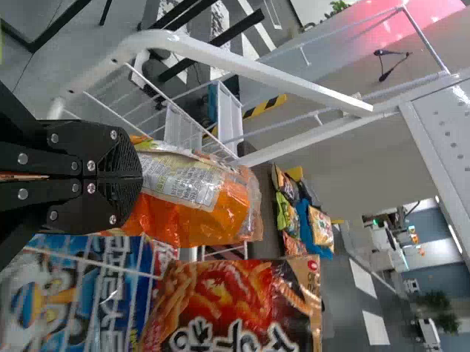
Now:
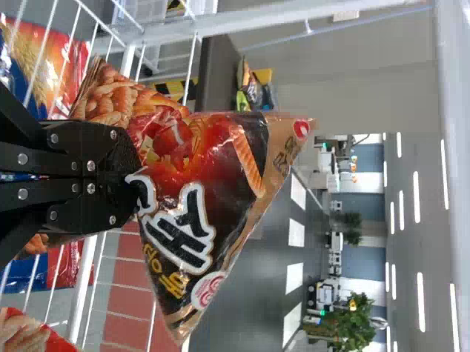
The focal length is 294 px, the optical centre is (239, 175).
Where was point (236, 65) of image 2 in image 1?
[269, 171]
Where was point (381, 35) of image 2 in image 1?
[390, 116]
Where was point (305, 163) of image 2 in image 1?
[360, 245]
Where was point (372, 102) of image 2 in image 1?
[405, 172]
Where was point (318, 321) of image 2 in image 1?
out of view
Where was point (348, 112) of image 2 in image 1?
[384, 186]
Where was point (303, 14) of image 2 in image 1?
[315, 139]
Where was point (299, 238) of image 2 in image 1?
[380, 334]
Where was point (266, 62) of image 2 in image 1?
[294, 161]
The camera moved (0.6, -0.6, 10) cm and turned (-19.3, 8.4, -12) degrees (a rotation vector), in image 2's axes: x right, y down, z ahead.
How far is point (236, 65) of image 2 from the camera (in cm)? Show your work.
In image 1: (269, 171)
Lens distortion: small
Corrected for the turn = (269, 171) rotated by (19.3, -8.4, 12) degrees = (237, 71)
Parallax in y = 71 − 65 = 6 px, too small to triangulate
Depth by eye ≈ 119.2 cm
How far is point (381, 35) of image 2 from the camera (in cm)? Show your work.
In image 1: (390, 116)
Lens distortion: small
Corrected for the turn = (390, 116) rotated by (19.3, -8.4, 12) degrees = (372, 42)
Parallax in x = 372 − 381 = -9 px, too small to triangulate
Depth by eye ≈ 133.1 cm
